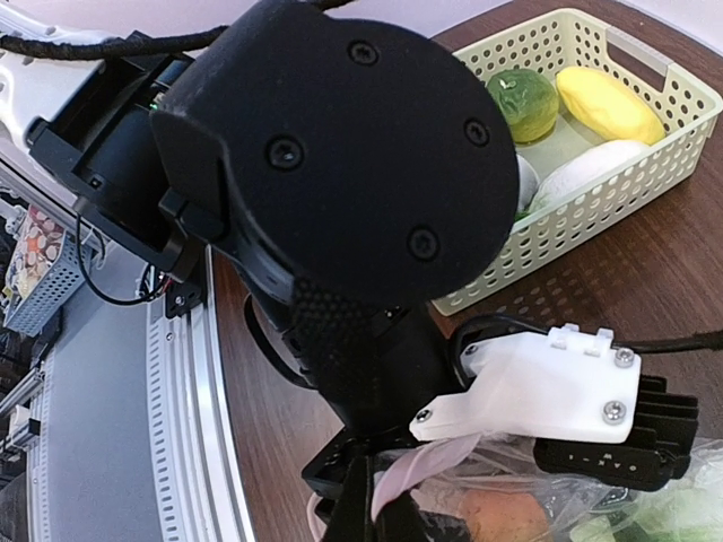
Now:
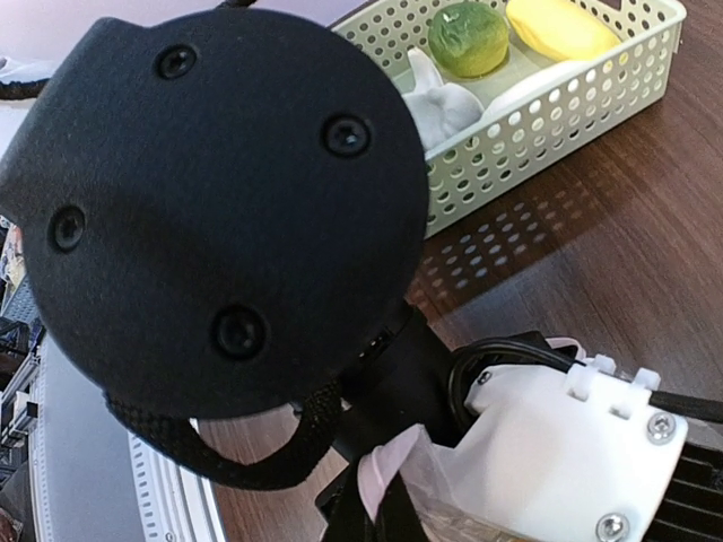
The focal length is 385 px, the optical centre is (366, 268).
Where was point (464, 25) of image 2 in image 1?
[522, 94]
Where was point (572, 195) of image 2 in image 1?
[613, 264]
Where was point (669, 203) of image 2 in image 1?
[695, 273]
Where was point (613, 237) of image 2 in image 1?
[648, 303]
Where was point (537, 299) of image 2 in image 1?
hidden
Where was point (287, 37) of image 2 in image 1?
moved
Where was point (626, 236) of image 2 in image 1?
[658, 302]
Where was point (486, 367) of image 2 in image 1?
on the gripper
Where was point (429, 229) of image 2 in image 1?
[488, 290]
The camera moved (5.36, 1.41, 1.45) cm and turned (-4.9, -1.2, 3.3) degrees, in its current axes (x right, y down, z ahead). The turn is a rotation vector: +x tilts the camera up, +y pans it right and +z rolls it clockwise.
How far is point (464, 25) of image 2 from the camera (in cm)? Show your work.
Match in image 1: (522, 94)
Lens distortion: too large to triangulate
Depth by eye ≈ 26.8 cm
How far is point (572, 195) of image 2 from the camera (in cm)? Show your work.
Match in image 1: (613, 264)
Lens distortion: too large to triangulate
Depth by eye ≈ 23.4 cm
